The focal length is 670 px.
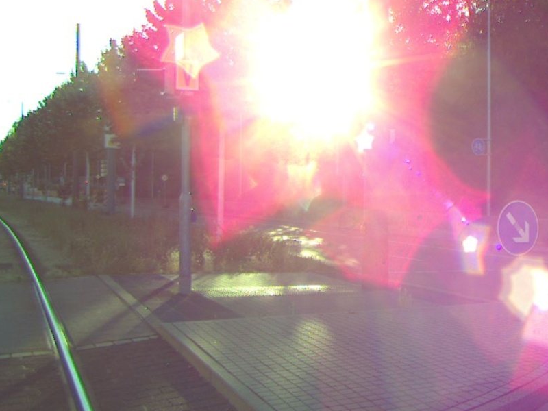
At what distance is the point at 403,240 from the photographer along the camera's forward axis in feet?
73.6

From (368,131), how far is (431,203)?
19.0m

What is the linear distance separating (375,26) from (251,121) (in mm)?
41312

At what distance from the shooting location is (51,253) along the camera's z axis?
15.9 metres

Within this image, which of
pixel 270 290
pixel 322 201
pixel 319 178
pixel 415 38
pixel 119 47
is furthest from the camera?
pixel 319 178

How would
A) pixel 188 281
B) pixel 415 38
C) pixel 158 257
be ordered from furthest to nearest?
pixel 415 38 > pixel 158 257 > pixel 188 281

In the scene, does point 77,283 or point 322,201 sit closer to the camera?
point 77,283

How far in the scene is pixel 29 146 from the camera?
173ft

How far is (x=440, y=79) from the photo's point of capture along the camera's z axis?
2681cm

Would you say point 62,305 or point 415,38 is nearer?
point 62,305

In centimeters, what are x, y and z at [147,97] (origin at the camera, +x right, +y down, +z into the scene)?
(-421, -363, 2491)

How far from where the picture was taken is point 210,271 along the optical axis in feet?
40.9

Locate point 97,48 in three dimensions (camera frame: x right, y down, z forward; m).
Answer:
(-5.91, -5.28, 25.26)

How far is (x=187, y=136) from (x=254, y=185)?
19086 millimetres

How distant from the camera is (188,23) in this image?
48.2 ft

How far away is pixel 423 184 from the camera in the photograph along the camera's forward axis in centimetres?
2903

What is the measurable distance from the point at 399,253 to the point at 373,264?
6.92 meters

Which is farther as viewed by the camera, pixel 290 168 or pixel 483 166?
pixel 290 168

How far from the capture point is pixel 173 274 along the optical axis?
39.0ft

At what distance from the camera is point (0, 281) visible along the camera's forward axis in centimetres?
1140

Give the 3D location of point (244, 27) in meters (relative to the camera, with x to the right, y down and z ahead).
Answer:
(-0.57, -3.64, 14.72)

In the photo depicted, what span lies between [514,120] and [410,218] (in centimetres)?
585

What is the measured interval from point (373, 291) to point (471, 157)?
17.4 meters
